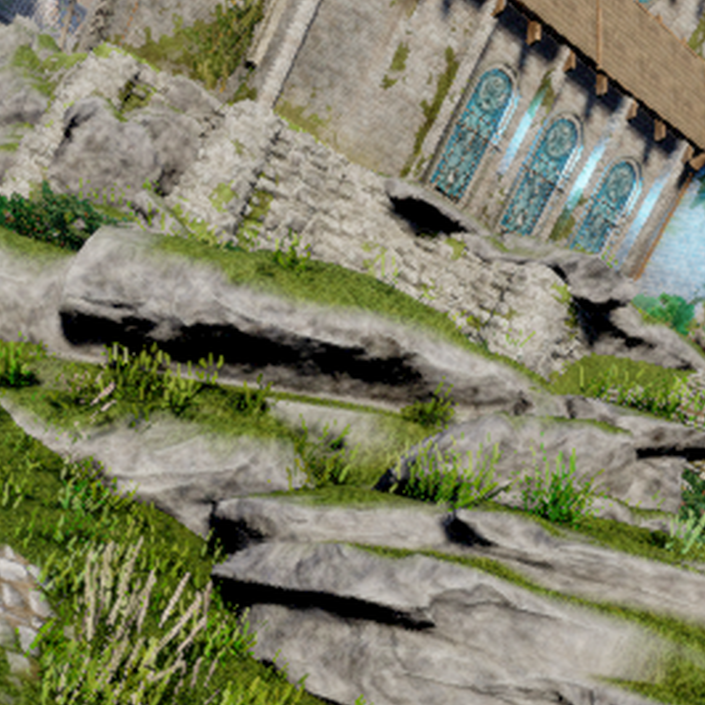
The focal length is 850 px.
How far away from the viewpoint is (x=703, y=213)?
2968 centimetres

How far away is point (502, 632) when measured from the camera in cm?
703

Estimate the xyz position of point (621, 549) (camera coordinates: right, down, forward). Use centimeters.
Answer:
(235, 181, 793)

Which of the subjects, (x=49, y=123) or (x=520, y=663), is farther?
(x=49, y=123)

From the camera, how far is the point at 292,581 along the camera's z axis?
7722mm

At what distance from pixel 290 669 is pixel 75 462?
4.09 metres

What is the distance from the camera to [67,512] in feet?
28.2

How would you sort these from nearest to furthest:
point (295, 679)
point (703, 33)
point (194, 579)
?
point (295, 679) < point (194, 579) < point (703, 33)

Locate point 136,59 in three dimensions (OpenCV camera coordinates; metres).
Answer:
(-5.92, -7.76, 22.80)

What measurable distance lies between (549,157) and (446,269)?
21.8 feet

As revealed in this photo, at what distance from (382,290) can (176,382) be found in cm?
336

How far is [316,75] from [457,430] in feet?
50.3

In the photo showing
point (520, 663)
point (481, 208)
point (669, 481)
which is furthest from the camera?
point (481, 208)

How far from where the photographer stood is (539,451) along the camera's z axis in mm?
9905

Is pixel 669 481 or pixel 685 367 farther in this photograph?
pixel 685 367

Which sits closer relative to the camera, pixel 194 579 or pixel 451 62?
pixel 194 579

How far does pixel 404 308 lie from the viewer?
1262cm

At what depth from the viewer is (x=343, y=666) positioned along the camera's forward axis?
24.5 feet

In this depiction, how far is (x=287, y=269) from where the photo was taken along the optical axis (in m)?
12.7

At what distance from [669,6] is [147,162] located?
20466 mm

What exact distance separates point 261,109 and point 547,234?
35.8 ft

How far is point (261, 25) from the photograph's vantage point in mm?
23515

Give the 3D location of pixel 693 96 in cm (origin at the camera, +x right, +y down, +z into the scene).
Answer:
(1078, -816, 3055)
